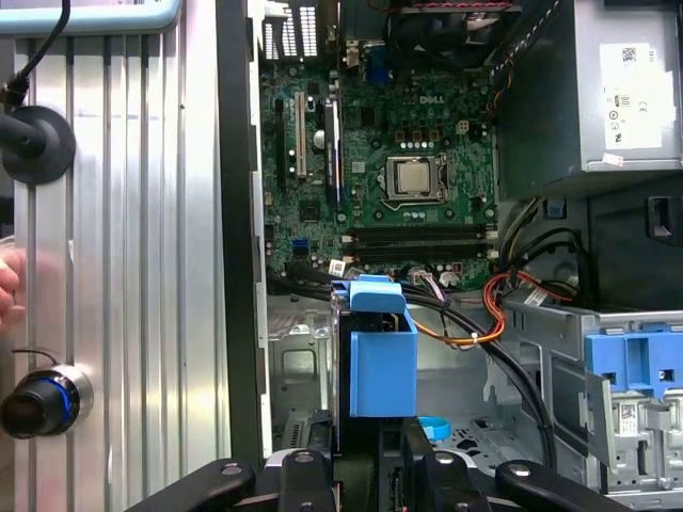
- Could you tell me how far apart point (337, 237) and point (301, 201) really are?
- 5.3 cm
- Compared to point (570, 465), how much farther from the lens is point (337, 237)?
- 12.0 cm
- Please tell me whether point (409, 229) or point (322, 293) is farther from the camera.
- point (409, 229)
